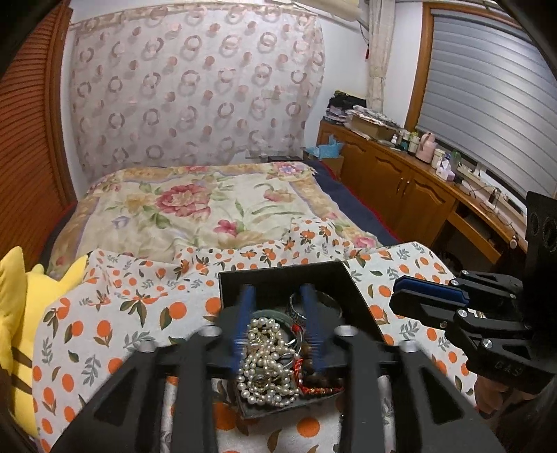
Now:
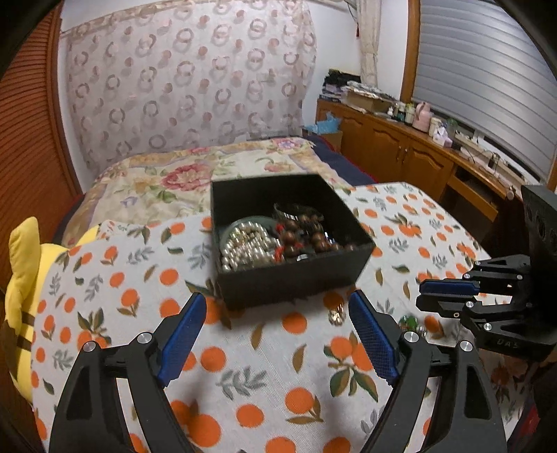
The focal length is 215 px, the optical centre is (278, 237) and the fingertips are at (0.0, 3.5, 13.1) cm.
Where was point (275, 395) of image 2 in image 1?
out of view
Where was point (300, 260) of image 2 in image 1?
[325, 397]
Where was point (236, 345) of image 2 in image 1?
[253, 448]
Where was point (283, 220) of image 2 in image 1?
[300, 321]
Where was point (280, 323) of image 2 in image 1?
[295, 428]
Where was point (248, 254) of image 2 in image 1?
[263, 366]
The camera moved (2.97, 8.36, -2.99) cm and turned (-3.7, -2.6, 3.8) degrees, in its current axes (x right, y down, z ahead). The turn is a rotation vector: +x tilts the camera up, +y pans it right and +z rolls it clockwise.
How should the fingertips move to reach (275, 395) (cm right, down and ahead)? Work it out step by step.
Same point in image 1: out of view, so can't triangulate
Depth by eye ≈ 12.5 cm
Right of the camera ≈ -0.2 cm
Down from the camera ≈ 11.5 cm
Offset = (right, down, depth) - fingertips = (-0.2, 11.5, 12.5) - (0.0, 3.5, 13.1) = (-0.2, 8.0, -0.6) cm
Between the fingers? no
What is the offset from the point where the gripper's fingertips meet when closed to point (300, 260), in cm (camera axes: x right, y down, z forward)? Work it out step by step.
Same point in image 1: (325, 397)
Lens distortion: too large to triangulate
Depth by eye ≈ 14.9 cm
Right of the camera = (x - centre x) · depth / focal length = (300 - 278) · 14.9 / 215 = 1.5 cm
Down from the camera = (y - centre y) · depth / focal length = (260 - 237) · 14.9 / 215 = 1.6 cm
Offset = (right, down, depth) - fingertips = (1.5, 1.6, 14.9) - (0.0, 3.5, 13.1) = (1.5, -1.9, 1.8) cm
Between the fingers? no
